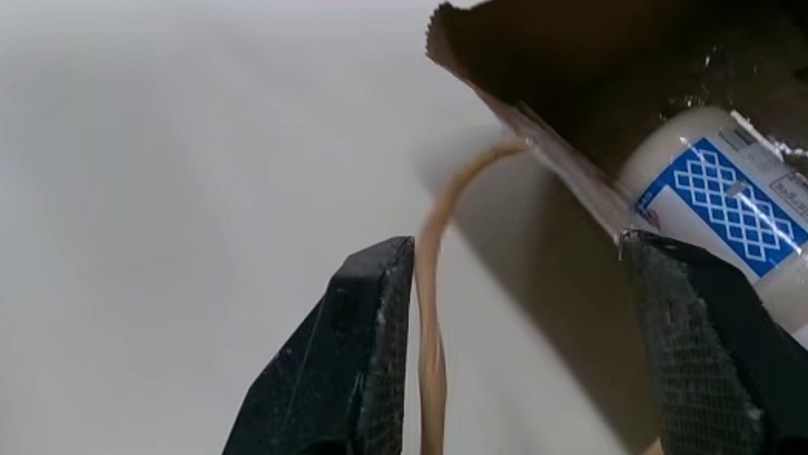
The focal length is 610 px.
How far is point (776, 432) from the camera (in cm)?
5.7
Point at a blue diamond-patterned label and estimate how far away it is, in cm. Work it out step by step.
Pixel: (744, 215)
Edge pixels: (667, 169), (774, 266)
Apparent span = √((774 - 667)² + (266 - 169)²) = 144 px
Physical span ≈ 3.9 cm
Depth = focal length · physical span / apparent span = 610 · 3.9 / 144 = 16.5 cm
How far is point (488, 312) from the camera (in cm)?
19.0
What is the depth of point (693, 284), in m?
0.074
